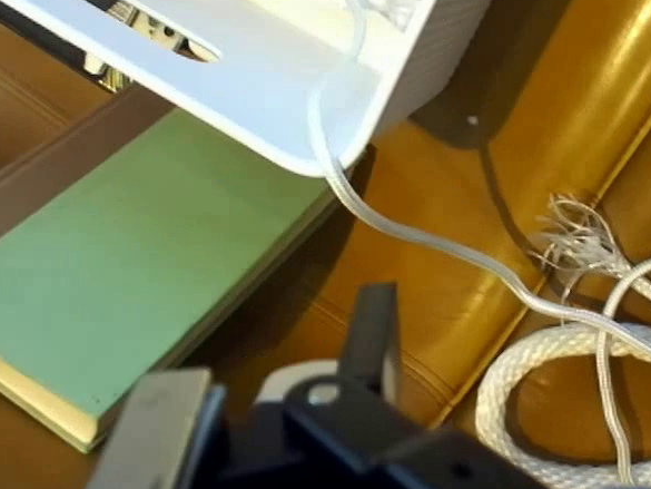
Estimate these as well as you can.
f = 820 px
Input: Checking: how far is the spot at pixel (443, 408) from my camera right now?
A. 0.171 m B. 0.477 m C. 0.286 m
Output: B
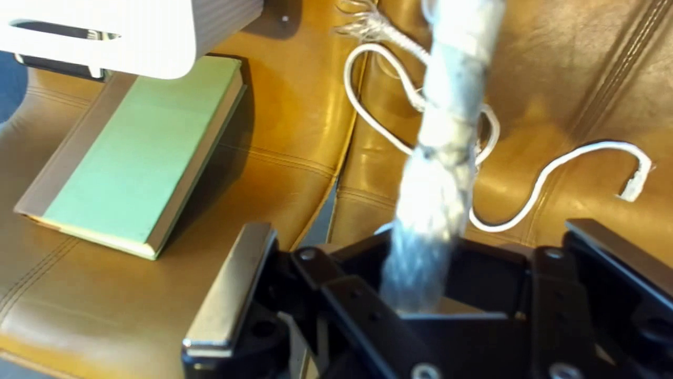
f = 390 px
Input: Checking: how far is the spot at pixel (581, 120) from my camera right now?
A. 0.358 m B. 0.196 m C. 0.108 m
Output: A
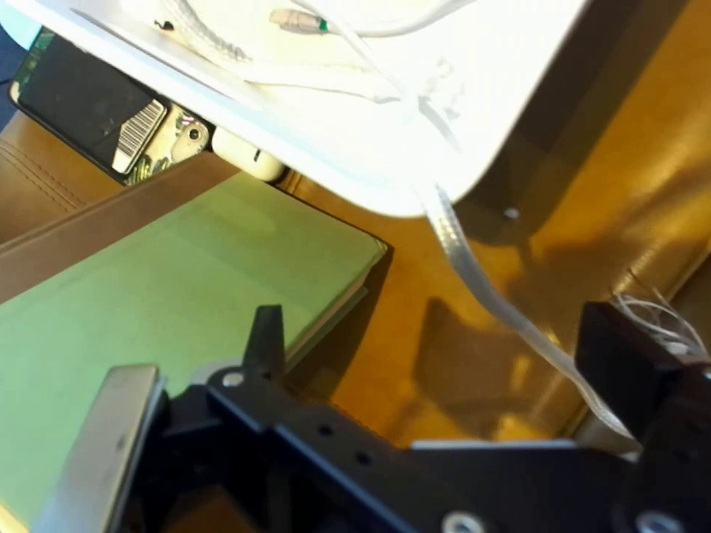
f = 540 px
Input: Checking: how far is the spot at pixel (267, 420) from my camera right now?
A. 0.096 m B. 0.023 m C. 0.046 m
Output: A
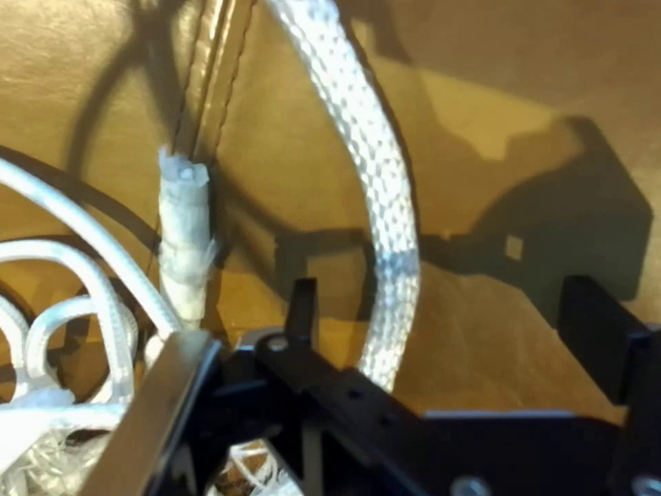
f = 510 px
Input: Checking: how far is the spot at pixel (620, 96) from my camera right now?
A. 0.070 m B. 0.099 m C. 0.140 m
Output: C
